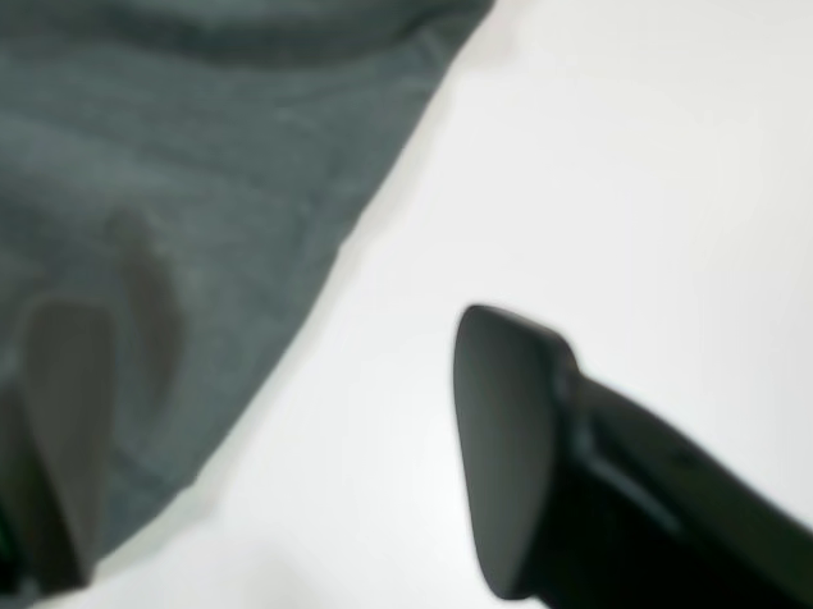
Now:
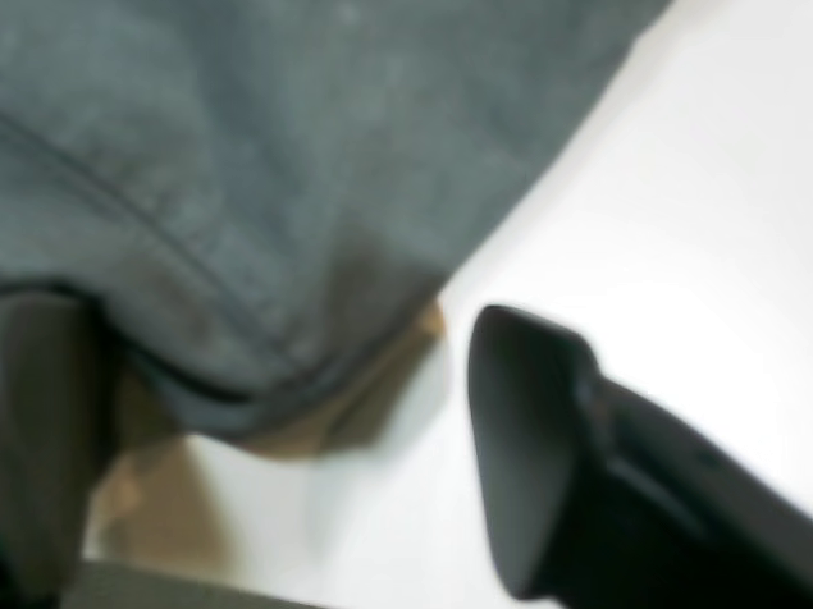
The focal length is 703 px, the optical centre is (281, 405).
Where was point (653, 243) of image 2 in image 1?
[349, 373]
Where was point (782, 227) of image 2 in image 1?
[429, 356]
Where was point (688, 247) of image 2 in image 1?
[372, 373]
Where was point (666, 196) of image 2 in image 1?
[352, 343]
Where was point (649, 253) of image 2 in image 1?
[348, 379]
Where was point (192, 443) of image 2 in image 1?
hidden
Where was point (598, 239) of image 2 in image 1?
[314, 373]
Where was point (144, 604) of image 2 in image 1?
out of view
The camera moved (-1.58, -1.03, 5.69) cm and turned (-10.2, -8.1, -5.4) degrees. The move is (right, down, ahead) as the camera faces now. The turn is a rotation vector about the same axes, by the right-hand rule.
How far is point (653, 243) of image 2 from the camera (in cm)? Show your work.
In image 1: (349, 373)
Lens distortion: small
Without the rotation = (349, 373) rotated by (10.2, 8.1, 5.4) degrees = (463, 255)
Disparity in x = 463 - 653 = -190 px
Pixels from centre = 463 - 281 = 182 px
Depth = (focal length · move right - pixels from centre · move ahead) / disparity = (703 · (-1.58) - 182 · 5.69) / (-190) = (-1110.74 - 1035.58) / (-190) = -2146.32 / (-190) = 11.3 cm
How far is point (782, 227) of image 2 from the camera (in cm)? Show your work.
In image 1: (429, 356)
Lens distortion: small
Without the rotation = (429, 356) rotated by (10.2, 8.1, 5.4) degrees = (553, 243)
Disparity in x = 553 - 782 = -229 px
Pixels from centre = 553 - 281 = 272 px
Depth = (focal length · move right - pixels from centre · move ahead) / disparity = (703 · (-1.58) - 272 · 5.69) / (-229) = (-1110.74 - 1547.68) / (-229) = -2658.42 / (-229) = 11.6 cm
